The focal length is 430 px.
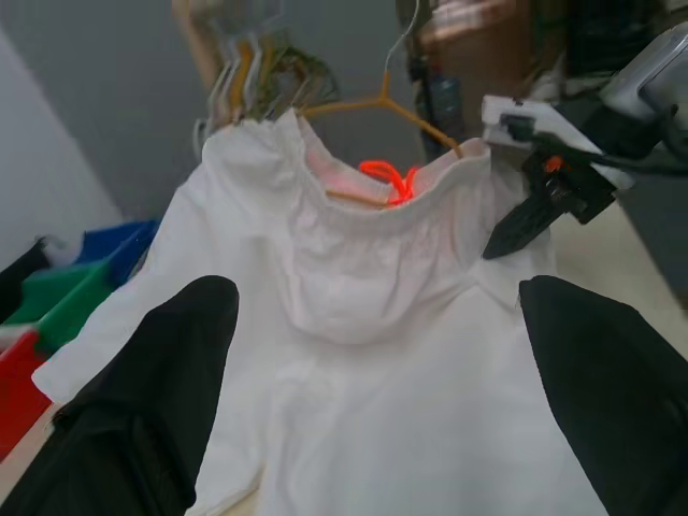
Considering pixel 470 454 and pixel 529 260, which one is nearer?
pixel 470 454

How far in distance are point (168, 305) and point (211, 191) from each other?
283mm

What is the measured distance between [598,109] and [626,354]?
0.277 m

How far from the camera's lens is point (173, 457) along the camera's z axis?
66mm

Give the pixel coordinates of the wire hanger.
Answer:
[384, 101]

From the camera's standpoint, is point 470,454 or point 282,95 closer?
point 470,454

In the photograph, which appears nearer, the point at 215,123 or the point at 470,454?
the point at 470,454

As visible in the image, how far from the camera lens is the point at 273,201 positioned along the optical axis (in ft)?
1.113

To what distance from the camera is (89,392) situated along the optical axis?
6.2 centimetres

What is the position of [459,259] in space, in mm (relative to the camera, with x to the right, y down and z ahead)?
(90, -1, 331)

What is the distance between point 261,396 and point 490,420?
0.570 feet

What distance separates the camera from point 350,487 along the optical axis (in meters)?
0.266

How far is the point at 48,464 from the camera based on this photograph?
5.5cm

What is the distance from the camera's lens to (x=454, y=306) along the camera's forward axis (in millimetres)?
332

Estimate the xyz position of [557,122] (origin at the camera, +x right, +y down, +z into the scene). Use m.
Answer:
(0.145, -0.095, 0.286)

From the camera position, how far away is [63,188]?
808mm

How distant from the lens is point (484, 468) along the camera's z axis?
253mm

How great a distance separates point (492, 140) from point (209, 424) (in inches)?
11.24
